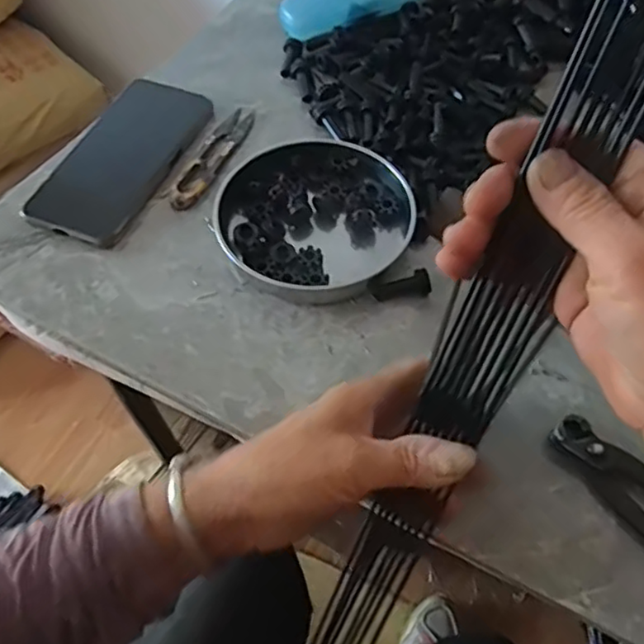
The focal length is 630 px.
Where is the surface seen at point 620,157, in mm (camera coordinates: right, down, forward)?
(115, -63, 230)

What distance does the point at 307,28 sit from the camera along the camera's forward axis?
1.938 ft

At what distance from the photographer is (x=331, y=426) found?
0.31m

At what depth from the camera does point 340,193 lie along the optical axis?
0.48 metres

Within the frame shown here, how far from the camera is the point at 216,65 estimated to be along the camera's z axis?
57.6cm

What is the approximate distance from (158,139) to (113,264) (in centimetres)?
12.5

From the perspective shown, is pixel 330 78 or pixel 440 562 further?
pixel 440 562

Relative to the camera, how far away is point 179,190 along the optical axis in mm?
487

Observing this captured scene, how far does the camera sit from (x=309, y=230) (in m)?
0.49

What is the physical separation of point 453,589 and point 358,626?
0.18 metres

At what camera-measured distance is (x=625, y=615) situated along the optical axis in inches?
13.46

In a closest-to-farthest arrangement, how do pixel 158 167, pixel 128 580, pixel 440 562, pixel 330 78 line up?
pixel 128 580, pixel 158 167, pixel 330 78, pixel 440 562

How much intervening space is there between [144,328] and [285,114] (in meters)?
0.24

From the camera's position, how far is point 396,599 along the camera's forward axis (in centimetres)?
108.6

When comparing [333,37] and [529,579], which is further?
[333,37]

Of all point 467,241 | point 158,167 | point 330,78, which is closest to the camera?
point 467,241

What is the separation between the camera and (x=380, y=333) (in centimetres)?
42.6

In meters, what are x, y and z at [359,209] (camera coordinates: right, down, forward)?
(0.028, -0.084, 0.461)

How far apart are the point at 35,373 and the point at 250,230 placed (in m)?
1.04

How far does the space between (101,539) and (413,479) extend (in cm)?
14.5

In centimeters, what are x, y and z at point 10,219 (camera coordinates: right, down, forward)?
(-23.5, -7.9, 48.1)

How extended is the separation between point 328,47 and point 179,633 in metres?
0.51

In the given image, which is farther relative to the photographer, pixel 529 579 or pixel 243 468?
pixel 529 579
